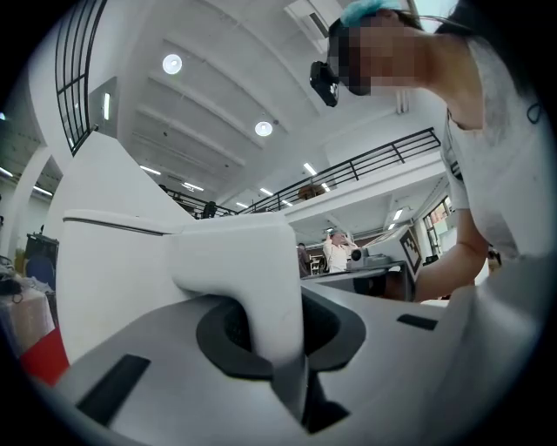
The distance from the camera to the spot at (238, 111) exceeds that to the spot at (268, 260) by 10.8 feet.
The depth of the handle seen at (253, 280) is 0.2 feet.
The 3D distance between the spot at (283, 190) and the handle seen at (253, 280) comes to 15.6 feet.
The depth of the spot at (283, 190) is 15.3 feet.
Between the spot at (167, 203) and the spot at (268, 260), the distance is 11.6 feet.
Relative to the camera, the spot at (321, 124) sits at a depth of 12.0 feet.
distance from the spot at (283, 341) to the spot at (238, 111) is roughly 16.4 feet
